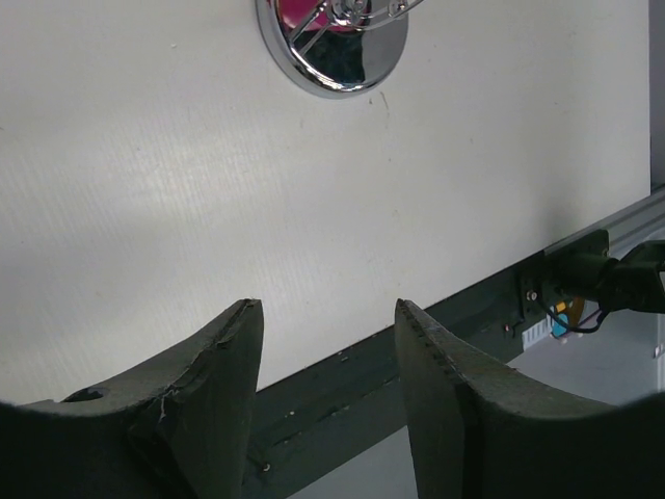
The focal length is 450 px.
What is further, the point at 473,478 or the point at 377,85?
the point at 377,85

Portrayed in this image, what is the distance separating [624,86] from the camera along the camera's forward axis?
2.118 ft

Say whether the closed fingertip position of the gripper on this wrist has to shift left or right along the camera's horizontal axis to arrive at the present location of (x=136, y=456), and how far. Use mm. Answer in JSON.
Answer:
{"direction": "left", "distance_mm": 24}

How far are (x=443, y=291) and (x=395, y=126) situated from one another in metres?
0.20

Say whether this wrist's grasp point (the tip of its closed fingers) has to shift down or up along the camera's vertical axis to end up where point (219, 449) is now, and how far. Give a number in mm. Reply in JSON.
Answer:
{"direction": "down", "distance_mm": 23}

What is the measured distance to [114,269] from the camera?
351 mm

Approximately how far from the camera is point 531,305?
1.987 ft

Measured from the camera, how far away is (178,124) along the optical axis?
35.9 centimetres

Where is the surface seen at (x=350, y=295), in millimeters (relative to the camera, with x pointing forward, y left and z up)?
(464, -19, -48)

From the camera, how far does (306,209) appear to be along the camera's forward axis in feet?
1.40

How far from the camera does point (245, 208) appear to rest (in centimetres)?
39.6

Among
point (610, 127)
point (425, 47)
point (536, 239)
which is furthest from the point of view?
point (610, 127)

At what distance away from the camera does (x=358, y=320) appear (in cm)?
47.4

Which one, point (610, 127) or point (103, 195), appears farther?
point (610, 127)

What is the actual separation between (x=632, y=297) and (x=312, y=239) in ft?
1.30

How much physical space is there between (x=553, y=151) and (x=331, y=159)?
0.33m

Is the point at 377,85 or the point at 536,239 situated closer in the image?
the point at 377,85

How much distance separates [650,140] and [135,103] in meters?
0.80

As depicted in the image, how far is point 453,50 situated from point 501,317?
331 millimetres

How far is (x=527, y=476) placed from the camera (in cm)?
5.4

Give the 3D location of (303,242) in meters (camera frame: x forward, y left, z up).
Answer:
(0.429, 0.027, 0.006)

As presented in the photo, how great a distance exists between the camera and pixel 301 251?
1.408 feet

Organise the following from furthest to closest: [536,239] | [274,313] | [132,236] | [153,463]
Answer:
[536,239]
[274,313]
[132,236]
[153,463]

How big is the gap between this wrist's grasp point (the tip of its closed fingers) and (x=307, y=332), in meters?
0.30

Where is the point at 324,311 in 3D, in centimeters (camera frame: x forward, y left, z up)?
(45.1, 0.8, -6.2)

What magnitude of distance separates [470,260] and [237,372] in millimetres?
470

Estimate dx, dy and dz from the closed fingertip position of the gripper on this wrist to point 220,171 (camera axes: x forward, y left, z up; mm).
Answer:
(232, 93, 86)
